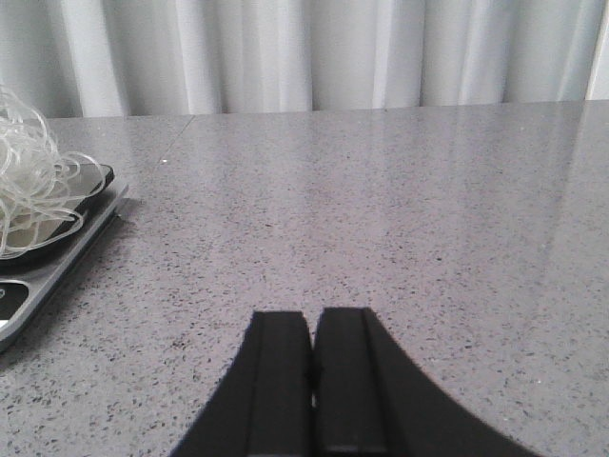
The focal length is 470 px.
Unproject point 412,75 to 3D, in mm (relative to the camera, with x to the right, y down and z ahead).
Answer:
(161, -205, 683)

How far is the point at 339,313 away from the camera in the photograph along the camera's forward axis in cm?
10.5

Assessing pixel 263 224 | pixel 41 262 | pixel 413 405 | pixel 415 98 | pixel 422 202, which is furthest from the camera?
pixel 415 98

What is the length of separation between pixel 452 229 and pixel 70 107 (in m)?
0.613

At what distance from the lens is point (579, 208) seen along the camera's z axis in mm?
369

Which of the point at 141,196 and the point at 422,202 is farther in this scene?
the point at 141,196

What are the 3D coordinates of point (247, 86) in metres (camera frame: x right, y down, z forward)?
(-0.082, -0.199, 0.713)

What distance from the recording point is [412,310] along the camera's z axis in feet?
0.856

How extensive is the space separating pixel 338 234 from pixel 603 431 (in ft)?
0.640

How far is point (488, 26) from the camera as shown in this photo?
0.639m

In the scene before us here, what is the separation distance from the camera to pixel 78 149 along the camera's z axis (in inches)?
21.53

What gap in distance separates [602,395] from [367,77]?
56.5 centimetres

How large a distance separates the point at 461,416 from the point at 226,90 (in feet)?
2.254

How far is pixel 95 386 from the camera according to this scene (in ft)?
0.716

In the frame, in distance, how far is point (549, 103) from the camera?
2.198 ft

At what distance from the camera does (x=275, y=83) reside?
26.99 inches

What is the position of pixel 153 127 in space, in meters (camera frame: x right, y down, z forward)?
(-0.196, -0.120, 0.624)

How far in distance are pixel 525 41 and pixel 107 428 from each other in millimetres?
702

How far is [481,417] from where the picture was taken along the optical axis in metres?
0.194

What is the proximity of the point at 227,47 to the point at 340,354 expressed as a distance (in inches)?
25.75

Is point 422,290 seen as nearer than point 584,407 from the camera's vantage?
No

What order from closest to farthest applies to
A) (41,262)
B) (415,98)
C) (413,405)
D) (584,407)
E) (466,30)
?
(413,405) < (584,407) < (41,262) < (466,30) < (415,98)

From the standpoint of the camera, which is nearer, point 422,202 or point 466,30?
point 422,202
